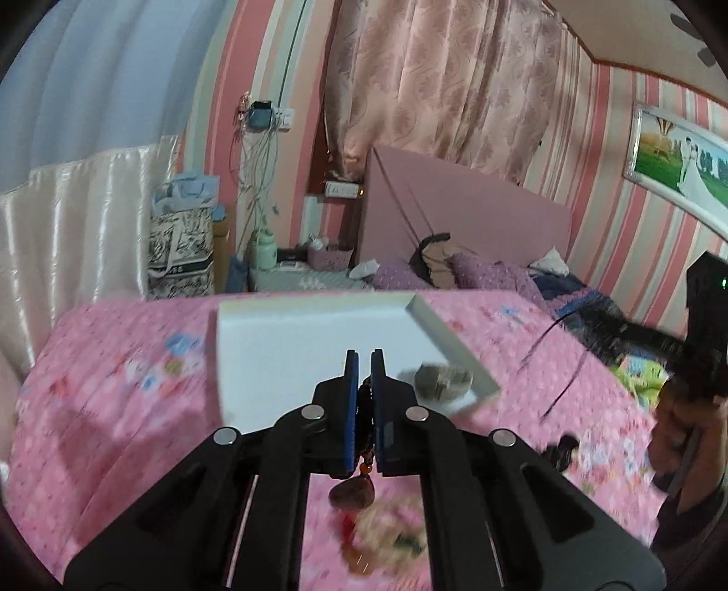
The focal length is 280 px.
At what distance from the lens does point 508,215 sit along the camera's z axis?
1515 millimetres

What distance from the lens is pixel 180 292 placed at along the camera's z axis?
0.679 metres

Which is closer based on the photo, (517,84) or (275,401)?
(275,401)

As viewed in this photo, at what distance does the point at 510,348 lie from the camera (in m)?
0.442

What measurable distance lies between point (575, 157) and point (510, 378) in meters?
2.286

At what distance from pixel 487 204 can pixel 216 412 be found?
62.31 inches

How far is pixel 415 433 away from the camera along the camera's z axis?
0.068 meters

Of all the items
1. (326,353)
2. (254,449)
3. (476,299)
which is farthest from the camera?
(476,299)

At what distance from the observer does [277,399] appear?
282 millimetres

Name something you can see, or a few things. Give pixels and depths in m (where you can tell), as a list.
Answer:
- headboard (463, 227): 1.397 m
- white tray (292, 335): 0.377 m
- brown stone pendant (352, 494): 0.084 m
- black cord (558, 398)
- dark beaded cord (366, 409)

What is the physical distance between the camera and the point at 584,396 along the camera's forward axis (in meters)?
0.361

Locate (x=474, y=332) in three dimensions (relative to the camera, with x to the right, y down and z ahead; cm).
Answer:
(19.5, 7.4, 46.7)

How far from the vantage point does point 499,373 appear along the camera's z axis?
0.390m

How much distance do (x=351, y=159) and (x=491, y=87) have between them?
85.3cm

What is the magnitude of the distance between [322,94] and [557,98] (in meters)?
1.656

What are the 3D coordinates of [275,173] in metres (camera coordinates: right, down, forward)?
(-0.359, -0.474, 1.036)

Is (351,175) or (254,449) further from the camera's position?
(351,175)

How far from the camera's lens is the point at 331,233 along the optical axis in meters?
1.282
